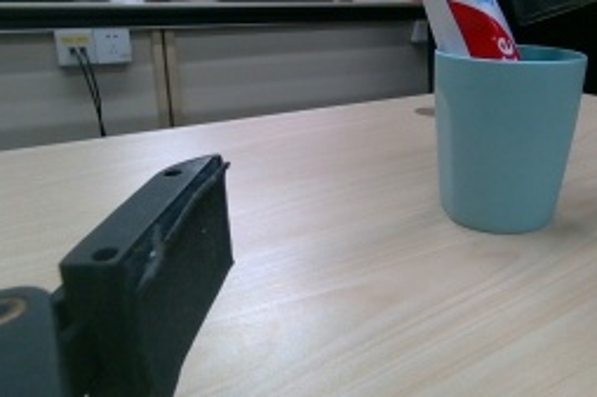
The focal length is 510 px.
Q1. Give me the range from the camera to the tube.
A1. 11.4 inches

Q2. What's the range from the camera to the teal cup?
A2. 10.5 inches

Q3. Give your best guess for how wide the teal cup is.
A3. 3.0 inches

